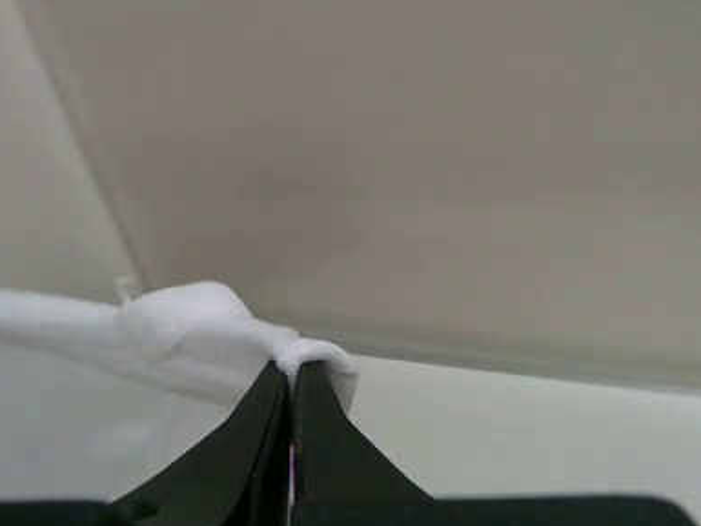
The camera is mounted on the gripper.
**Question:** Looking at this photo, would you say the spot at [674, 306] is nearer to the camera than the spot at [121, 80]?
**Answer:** Yes

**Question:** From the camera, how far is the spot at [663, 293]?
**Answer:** Roughly 76.8 centimeters

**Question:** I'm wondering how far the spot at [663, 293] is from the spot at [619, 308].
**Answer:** Roughly 5.2 centimeters

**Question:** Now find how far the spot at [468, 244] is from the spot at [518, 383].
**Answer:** Roughly 17.1 centimeters

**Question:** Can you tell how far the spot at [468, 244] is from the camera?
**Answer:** Roughly 83.8 centimeters

